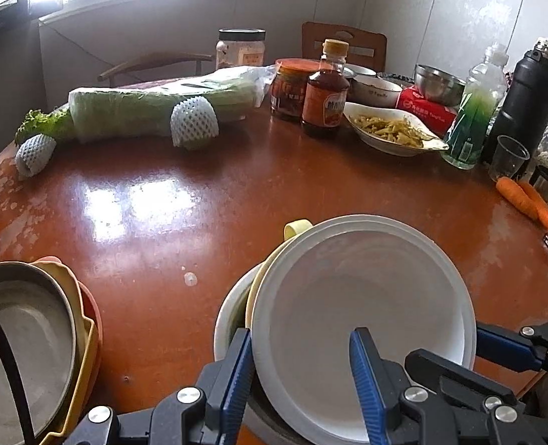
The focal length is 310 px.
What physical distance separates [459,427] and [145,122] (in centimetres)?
45.2

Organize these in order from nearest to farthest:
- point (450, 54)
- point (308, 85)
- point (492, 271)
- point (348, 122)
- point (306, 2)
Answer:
1. point (492, 271)
2. point (308, 85)
3. point (348, 122)
4. point (450, 54)
5. point (306, 2)

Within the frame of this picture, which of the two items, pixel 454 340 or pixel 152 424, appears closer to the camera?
pixel 152 424

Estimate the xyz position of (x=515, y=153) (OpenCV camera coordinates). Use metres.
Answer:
(0.419, -0.138, 0.410)

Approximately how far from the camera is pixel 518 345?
0.102m

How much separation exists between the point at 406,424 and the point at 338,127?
44.5 centimetres

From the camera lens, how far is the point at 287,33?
128.2cm

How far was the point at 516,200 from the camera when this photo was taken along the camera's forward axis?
0.371m

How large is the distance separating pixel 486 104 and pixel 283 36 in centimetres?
118.9

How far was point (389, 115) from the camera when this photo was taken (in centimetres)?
51.6

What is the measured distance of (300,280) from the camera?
136mm

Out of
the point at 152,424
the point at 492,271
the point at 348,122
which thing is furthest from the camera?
the point at 348,122

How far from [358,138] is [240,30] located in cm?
33.9

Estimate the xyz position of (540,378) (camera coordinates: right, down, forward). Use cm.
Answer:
(24.2, 13.7, 17.3)

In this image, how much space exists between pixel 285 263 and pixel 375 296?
6.3cm

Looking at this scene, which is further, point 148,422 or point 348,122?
point 348,122

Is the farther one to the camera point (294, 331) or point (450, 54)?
point (450, 54)

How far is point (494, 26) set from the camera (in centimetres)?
67.1

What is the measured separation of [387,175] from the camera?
0.392 m

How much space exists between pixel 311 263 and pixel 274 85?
427 mm

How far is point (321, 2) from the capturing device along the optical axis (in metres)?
1.207

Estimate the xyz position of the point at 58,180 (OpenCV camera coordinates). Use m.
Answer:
(-0.289, -0.064, 0.334)

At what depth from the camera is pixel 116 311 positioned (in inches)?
8.19
